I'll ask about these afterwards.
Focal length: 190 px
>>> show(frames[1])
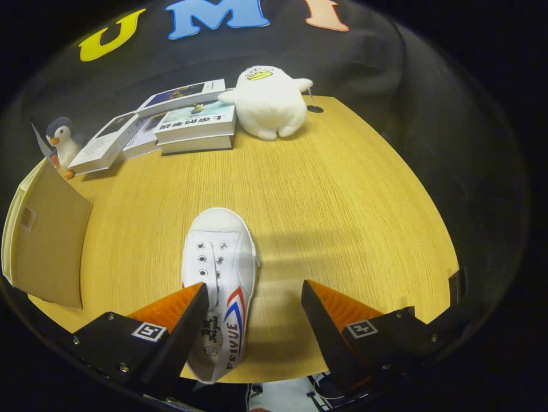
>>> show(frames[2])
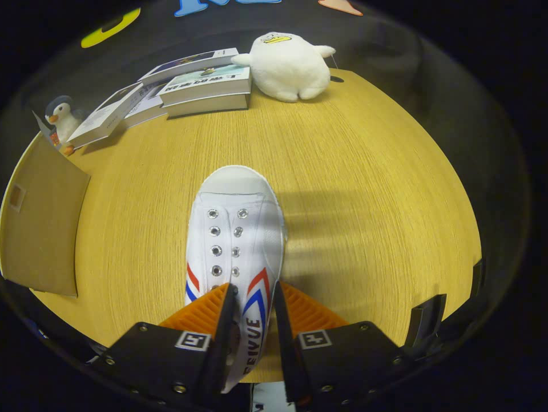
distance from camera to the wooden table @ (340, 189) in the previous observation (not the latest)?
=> 0.30 metres
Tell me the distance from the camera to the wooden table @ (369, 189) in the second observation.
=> 0.22 metres
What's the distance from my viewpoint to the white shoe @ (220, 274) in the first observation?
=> 0.17 metres
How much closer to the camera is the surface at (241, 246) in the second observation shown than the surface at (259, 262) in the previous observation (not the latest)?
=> 0.09 metres
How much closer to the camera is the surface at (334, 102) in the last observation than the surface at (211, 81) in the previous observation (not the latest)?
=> 0.13 metres
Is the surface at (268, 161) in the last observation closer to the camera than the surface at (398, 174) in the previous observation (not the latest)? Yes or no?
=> Yes
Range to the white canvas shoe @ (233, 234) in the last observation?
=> 0.15 metres
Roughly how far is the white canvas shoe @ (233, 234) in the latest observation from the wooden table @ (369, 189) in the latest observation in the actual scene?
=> 0.18 metres
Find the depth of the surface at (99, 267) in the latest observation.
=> 0.17 metres
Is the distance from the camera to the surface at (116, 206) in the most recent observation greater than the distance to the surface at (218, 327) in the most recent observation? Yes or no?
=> Yes
